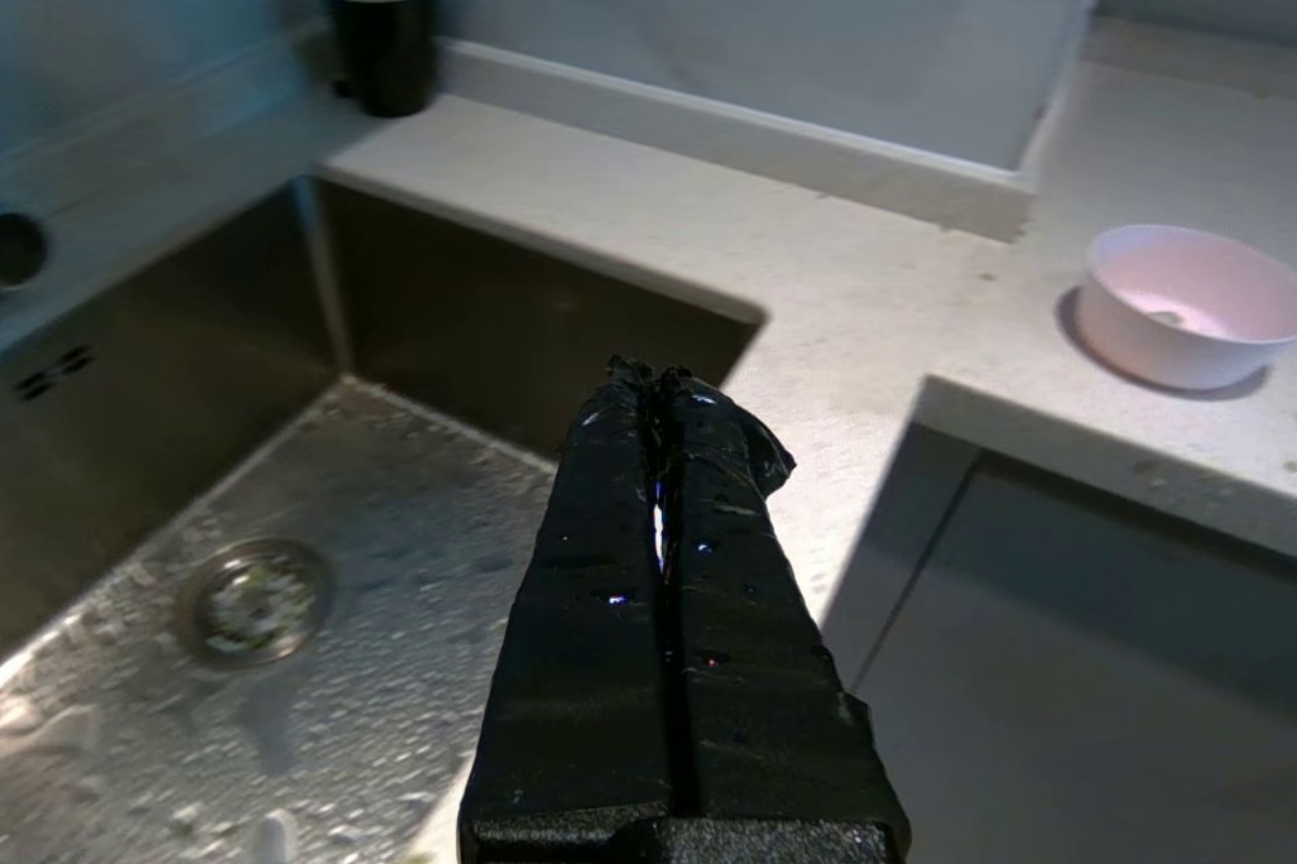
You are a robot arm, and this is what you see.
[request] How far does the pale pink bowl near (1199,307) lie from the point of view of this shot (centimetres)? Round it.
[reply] about 52 cm
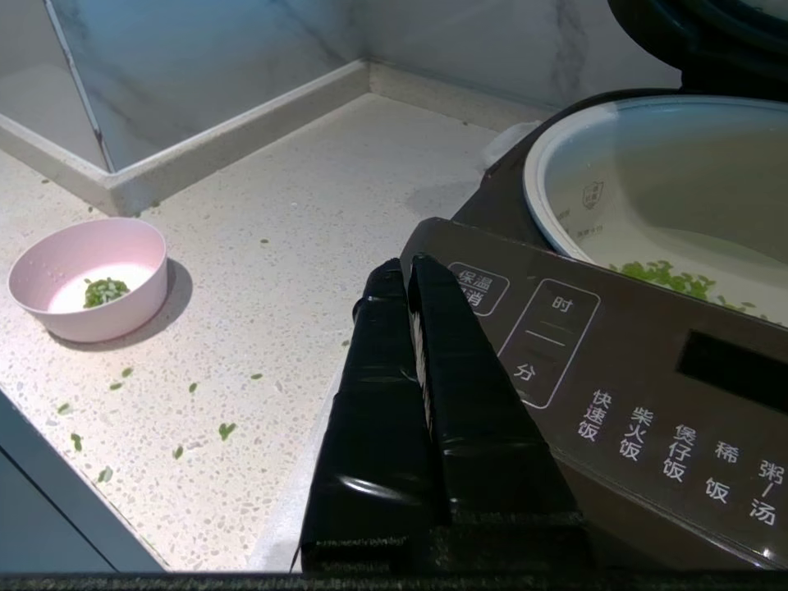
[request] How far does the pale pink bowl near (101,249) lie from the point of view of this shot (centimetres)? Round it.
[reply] about 47 cm
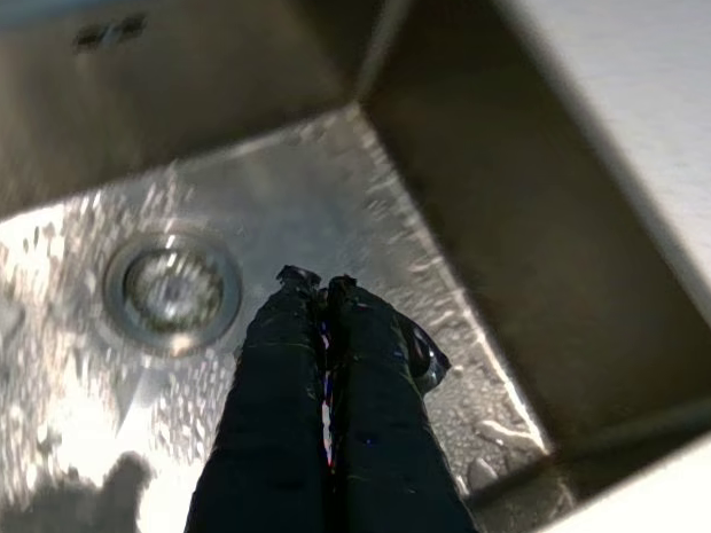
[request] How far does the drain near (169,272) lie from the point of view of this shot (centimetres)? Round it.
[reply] about 63 cm
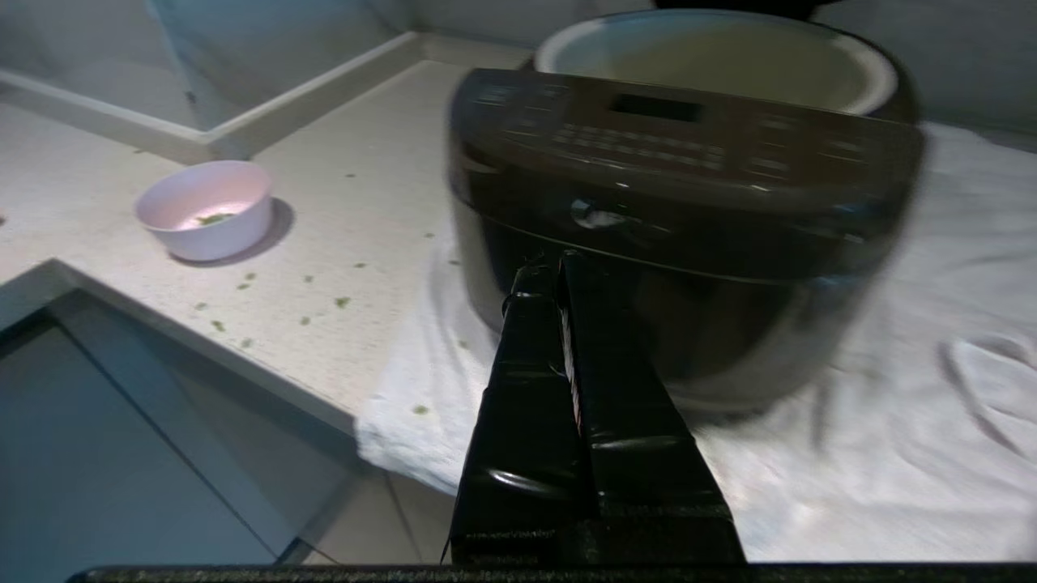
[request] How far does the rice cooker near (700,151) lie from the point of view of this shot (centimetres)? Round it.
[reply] about 23 cm
